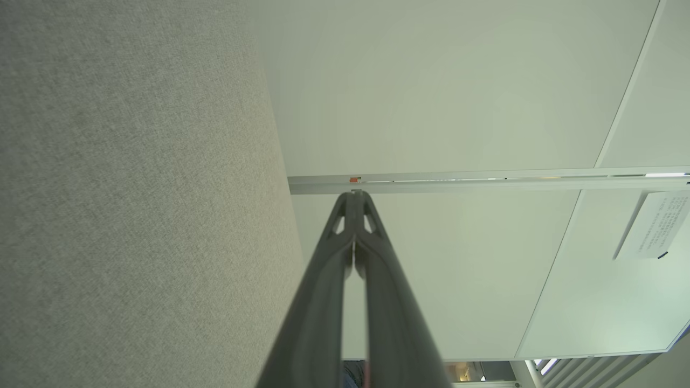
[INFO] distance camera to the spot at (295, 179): 0.865 m.
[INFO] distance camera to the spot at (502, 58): 0.644 m.
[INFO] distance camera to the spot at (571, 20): 0.589 m.
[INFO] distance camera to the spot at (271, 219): 0.399 m.
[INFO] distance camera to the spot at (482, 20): 0.608 m.
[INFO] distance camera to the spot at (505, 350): 1.146 m.
